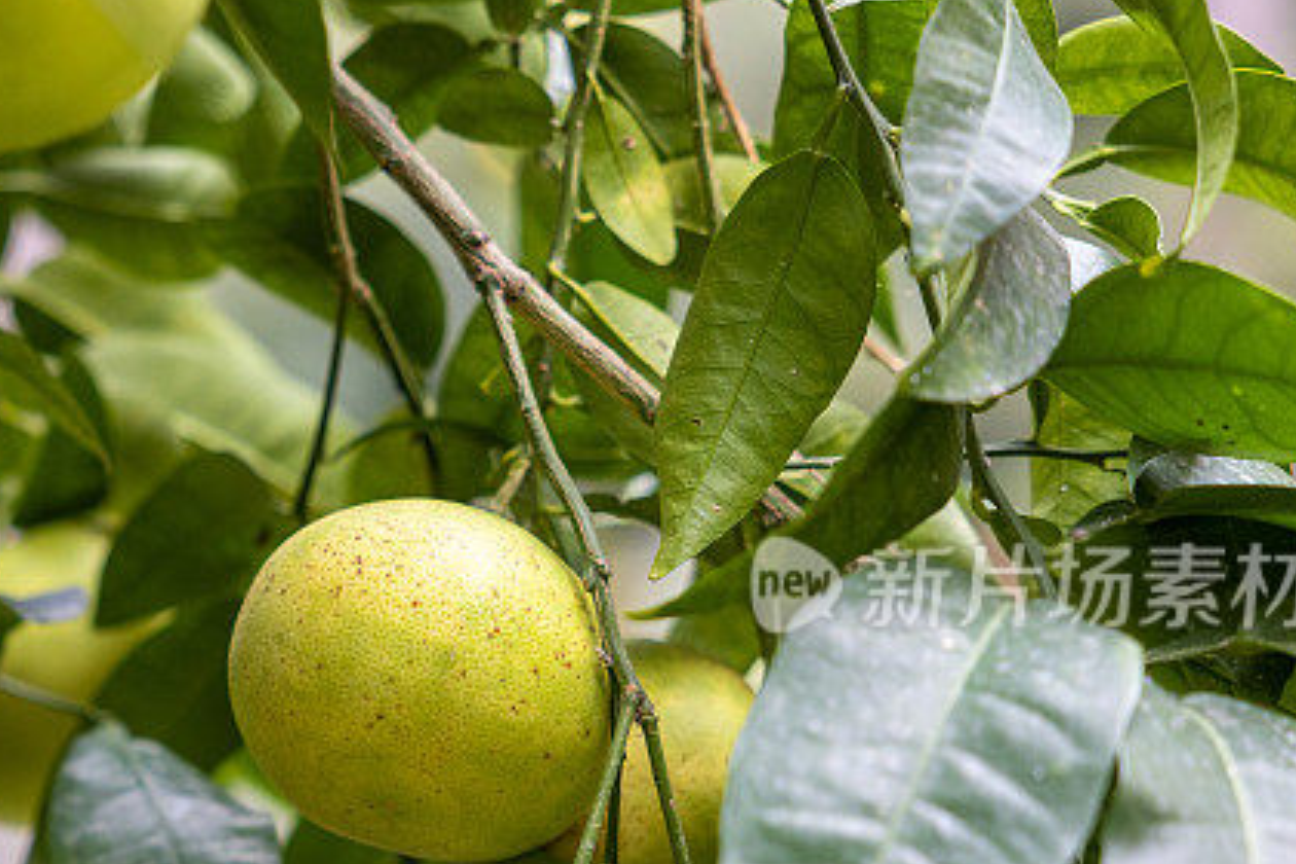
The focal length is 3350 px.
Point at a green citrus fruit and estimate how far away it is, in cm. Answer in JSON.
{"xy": [424, 680], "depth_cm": 70.5}
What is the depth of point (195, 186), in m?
1.050
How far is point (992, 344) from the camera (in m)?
0.643
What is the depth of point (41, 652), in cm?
102.5
